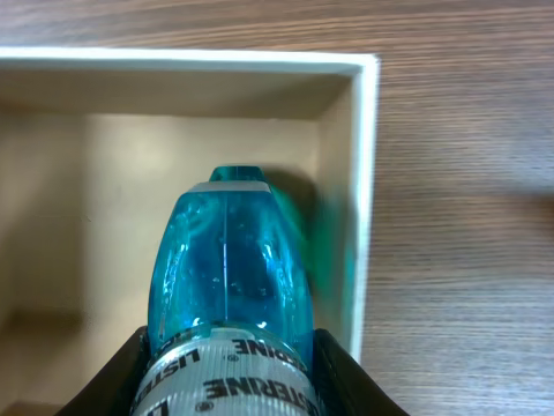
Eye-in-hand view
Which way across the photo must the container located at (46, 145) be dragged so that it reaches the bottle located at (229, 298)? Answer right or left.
right

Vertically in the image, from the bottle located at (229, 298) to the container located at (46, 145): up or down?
up

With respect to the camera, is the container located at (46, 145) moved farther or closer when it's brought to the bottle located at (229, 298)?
closer

